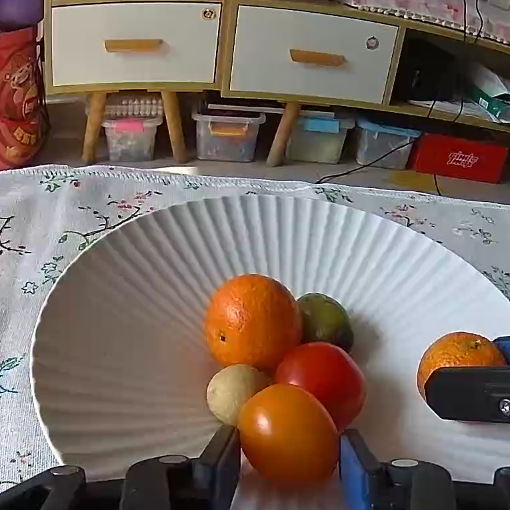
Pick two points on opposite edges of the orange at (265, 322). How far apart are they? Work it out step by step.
Actual span ≈ 3.9 cm
Edge pixels: (205, 316), (301, 326)
Span in the image = √((301 - 205)² + (326 - 316)²) = 97 px
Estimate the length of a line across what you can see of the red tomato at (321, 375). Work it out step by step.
Actual span ≈ 3.5 cm
Edge pixels: (289, 351), (362, 406)
Span in the image = √((362 - 289)² + (406 - 351)²) = 91 px
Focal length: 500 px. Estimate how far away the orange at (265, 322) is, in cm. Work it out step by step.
Depth = focal length × actual span / span in the image = 500 × 3.9 / 97 = 20.1 cm
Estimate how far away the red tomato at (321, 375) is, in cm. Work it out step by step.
Depth = focal length × actual span / span in the image = 500 × 3.5 / 91 = 19.2 cm
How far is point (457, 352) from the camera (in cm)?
17.3
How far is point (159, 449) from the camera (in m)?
0.16
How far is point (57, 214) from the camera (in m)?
0.28
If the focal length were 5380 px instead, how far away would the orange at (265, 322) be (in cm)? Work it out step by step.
Depth = focal length × actual span / span in the image = 5380 × 3.9 / 97 = 216.3 cm
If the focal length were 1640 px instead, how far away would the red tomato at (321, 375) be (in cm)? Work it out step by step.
Depth = focal length × actual span / span in the image = 1640 × 3.5 / 91 = 63.1 cm
